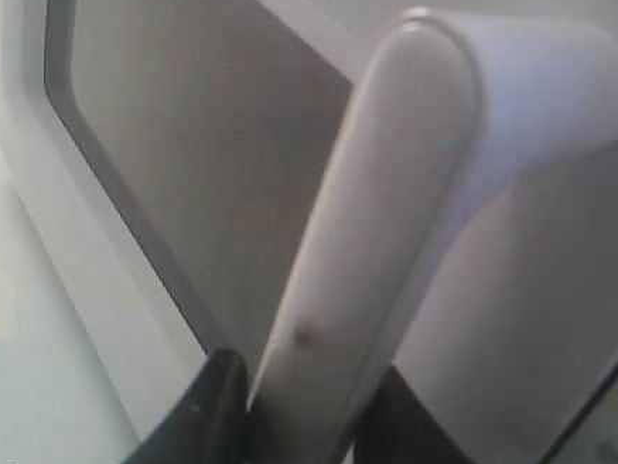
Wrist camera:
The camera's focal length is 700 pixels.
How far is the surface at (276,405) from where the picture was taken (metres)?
The camera is 0.096 m from the surface at (276,405).
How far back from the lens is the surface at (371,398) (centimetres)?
Roughly 9.8 cm.
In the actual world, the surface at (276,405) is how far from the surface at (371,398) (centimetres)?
Roughly 1.3 cm.
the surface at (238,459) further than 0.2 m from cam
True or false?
False.
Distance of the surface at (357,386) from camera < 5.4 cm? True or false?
False.
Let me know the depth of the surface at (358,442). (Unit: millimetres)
88 mm.
